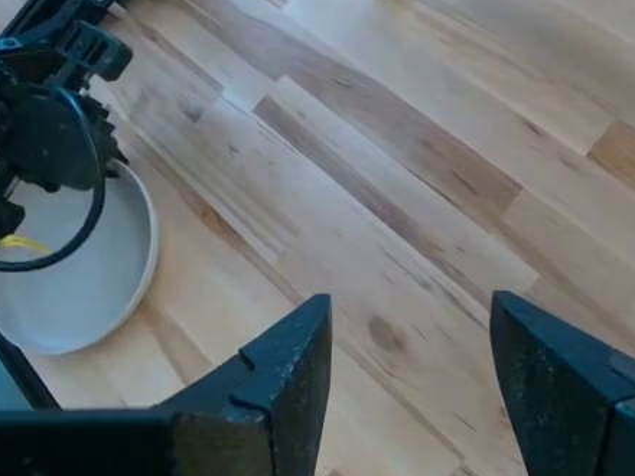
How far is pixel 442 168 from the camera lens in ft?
1.184

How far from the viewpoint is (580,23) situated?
340 mm

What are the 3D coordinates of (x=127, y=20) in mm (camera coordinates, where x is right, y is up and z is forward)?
(-196, 227, 506)

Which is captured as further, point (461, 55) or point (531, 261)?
point (461, 55)

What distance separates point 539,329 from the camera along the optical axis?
8.0 centimetres

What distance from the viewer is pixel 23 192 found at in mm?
511

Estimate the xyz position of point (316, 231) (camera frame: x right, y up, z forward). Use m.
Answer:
(0.001, 0.005, 0.390)

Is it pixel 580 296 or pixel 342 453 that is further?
pixel 342 453

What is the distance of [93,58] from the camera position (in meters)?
0.380

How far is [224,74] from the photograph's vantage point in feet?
1.478

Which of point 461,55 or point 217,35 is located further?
point 217,35

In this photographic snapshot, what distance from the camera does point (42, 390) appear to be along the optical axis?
46.0cm

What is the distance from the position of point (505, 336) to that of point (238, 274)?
1.096ft

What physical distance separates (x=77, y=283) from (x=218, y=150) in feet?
0.608

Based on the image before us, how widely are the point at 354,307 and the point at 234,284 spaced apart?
108mm

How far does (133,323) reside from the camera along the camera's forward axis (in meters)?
0.437

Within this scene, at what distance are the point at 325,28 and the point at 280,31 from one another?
44 millimetres

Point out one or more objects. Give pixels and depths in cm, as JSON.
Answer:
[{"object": "plate", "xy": [80, 281], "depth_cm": 46.6}]
